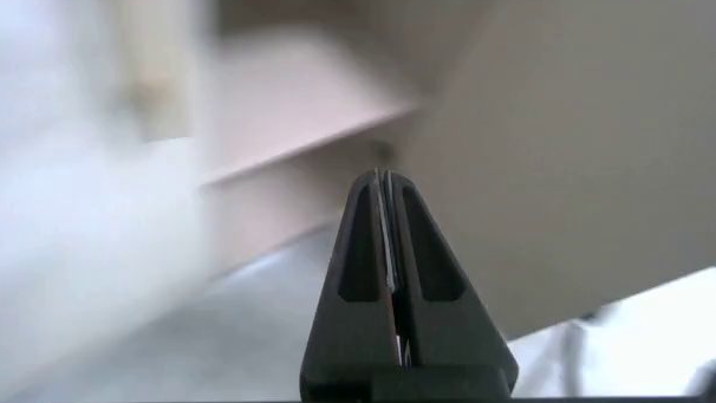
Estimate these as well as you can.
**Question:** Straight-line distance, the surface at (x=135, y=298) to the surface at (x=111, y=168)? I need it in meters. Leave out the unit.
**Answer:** 0.281

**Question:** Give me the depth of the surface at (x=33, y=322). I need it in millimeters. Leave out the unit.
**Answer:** 403

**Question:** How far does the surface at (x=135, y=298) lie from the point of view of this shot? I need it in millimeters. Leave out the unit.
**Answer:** 508

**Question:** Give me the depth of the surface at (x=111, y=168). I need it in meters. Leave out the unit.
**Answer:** 0.299

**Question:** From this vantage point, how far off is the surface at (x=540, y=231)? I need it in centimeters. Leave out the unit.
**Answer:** 60.1

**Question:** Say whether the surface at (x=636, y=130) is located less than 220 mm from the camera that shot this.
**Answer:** No

